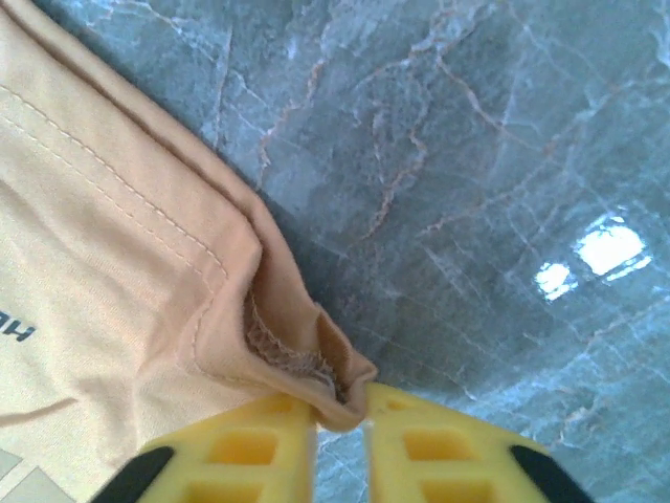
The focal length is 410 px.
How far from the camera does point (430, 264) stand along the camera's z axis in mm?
86

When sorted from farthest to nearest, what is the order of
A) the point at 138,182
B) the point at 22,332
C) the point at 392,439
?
1. the point at 22,332
2. the point at 138,182
3. the point at 392,439

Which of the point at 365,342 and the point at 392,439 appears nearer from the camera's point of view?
the point at 392,439

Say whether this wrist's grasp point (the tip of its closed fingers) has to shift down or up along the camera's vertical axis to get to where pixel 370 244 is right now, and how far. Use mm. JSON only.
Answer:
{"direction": "up", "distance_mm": 36}

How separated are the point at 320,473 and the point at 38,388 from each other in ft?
0.271

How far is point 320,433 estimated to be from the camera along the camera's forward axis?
0.351ft

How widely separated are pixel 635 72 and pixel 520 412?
2.88 inches

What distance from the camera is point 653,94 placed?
6.8 cm

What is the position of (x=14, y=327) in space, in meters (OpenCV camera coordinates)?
(-0.085, 0.021, 0.106)

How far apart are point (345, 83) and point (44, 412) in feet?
0.402

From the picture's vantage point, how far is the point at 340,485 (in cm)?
11.3

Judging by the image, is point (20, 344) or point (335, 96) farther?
point (20, 344)

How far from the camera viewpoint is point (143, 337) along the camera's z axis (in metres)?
0.100

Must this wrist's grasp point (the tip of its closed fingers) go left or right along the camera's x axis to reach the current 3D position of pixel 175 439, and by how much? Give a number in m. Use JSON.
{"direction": "left", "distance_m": 0.027}

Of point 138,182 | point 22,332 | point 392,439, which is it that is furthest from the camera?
point 22,332

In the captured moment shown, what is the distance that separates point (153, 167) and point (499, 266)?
0.075 m

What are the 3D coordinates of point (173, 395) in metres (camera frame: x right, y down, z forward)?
(-0.041, 0.036, 0.100)

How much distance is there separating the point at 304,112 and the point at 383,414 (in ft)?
0.193

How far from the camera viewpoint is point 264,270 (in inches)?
3.49

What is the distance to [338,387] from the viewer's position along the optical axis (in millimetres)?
92

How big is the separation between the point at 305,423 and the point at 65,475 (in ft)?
0.348

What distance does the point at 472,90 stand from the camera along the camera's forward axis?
7.3 centimetres

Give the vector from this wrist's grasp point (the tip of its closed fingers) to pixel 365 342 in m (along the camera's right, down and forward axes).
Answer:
(0.006, -0.013, 0.002)

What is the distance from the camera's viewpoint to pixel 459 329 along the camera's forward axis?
0.295ft

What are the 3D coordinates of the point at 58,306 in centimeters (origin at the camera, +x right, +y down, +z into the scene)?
(-7.0, 1.5, 10.1)

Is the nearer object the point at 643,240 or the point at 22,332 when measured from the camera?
the point at 643,240

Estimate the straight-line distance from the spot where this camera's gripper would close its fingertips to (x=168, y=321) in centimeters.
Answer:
4.5
